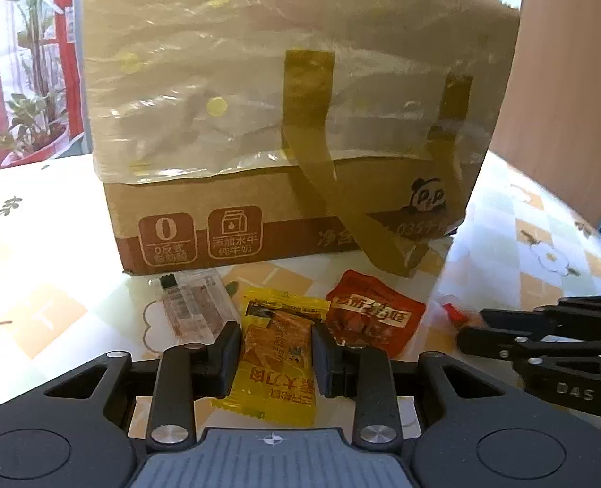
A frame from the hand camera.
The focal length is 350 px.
Q: camera to the cardboard box at [280, 221] distance pls
(Unit: cm) Tell me briefly.
A: Roughly 23.8 centimetres from the viewpoint.
Q: Camera-to-red snack packet at [372, 317] range (cm)? Tell me briefly.
A: 21.4 centimetres or so.
Q: Along the viewing direction, how far away is the spot at [47, 377] (cm)? Tell me briefly.
A: 15.8 centimetres from the camera.
Q: How far is the yellow snack packet at [277, 355] from where the picture was taken (cm)? Tell me briefly.
A: It's roughly 14.0 centimetres from the lens.
Q: Is the spot at [304, 27] nearer to the point the photo was taken from than the spot at [557, 315]?
A: Yes.
Q: Range to the spot at [29, 67] (cm)? Tell me briefly.
A: Roughly 77.1 centimetres.
Q: How far is the spot at [362, 60] away from the cardboard box at [280, 221] (cm)? Tell me briefly.
A: They're about 11.7 centimetres apart.
Q: I'd like to know the distance between the red snack packet at [372, 317] and the yellow snack packet at [277, 355]. (Unit: cm) Tell me briefly.
A: I get 9.2 centimetres.
